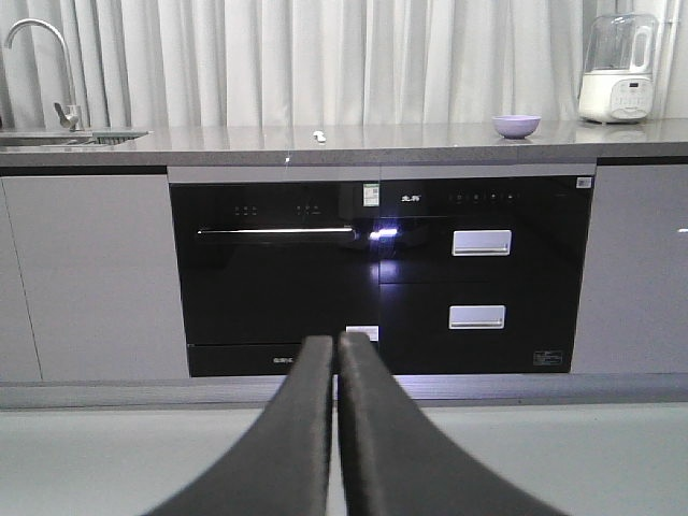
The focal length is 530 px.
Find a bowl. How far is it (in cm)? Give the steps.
Position in the image: (516, 126)
Opposite edges: (495, 127), (536, 127)
Size in pixels = 536 − 495 = 41 px
Actual size ≈ 11.2 cm
Distance from the camera = focal length × actual size / size in pixels = 530 × 11.2 / 41 = 144.8 cm
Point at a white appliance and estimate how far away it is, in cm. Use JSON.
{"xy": [617, 70], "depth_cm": 182.4}
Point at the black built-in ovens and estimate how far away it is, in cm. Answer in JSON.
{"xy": [376, 270], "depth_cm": 154.8}
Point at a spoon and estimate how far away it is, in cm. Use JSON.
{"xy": [318, 135], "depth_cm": 164.8}
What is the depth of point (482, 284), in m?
1.562
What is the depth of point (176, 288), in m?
1.562
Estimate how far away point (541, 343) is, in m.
1.623
